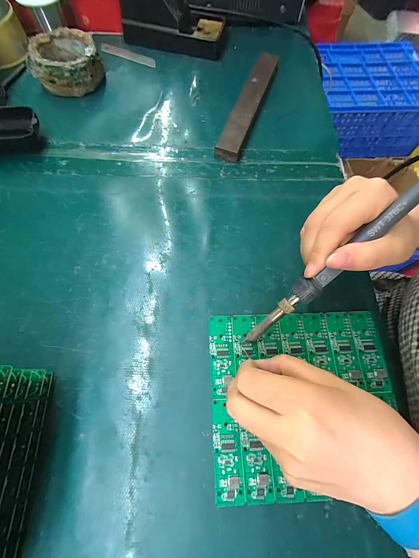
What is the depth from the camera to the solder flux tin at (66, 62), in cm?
35.8
